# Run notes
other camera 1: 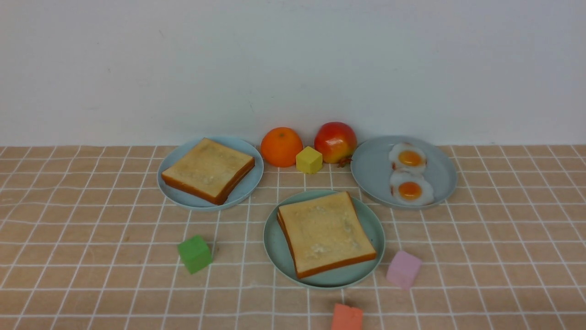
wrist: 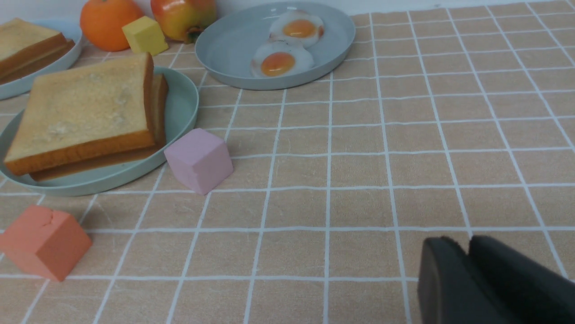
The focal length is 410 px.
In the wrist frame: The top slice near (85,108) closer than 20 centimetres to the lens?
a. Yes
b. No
b. No
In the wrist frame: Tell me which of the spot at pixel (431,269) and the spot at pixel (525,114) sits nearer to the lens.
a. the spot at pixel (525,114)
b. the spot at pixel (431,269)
b. the spot at pixel (431,269)
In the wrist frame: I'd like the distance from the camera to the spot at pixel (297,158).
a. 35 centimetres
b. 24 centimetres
a. 35 centimetres
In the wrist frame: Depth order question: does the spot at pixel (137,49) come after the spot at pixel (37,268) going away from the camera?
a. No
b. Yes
b. Yes
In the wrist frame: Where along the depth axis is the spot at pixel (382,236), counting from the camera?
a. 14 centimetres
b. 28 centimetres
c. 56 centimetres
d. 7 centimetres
b. 28 centimetres
